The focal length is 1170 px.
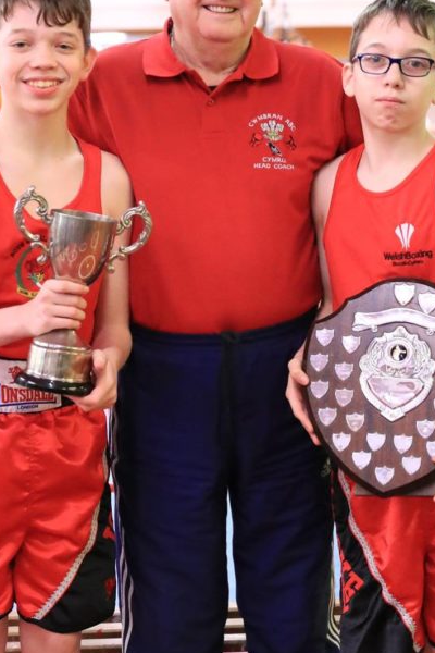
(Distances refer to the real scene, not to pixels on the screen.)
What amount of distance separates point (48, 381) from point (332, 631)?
2.18 ft

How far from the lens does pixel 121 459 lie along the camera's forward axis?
5.89ft

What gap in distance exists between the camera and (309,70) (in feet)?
5.85

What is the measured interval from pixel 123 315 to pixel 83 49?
0.38 m

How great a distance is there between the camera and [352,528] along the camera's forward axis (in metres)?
1.65

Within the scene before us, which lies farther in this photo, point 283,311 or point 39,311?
point 283,311

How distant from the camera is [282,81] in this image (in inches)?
69.3

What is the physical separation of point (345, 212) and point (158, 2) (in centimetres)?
921

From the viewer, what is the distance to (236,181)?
1.70m

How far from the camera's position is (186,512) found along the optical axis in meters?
1.76

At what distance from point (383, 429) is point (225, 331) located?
280 millimetres

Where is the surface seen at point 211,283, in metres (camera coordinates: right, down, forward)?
(-0.01, -0.06, 1.69)

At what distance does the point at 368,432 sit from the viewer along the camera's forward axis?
5.22 ft

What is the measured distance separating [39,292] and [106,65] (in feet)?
1.46

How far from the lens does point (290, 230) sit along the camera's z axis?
171 centimetres

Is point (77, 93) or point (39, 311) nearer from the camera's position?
point (39, 311)

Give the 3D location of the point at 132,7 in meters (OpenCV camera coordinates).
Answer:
(-0.76, -2.83, 10.33)

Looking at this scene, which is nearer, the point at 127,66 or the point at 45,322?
the point at 45,322

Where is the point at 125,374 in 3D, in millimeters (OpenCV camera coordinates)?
(-138, 73, 1770)

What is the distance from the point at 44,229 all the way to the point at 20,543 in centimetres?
43

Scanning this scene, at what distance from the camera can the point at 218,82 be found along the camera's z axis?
68.4 inches
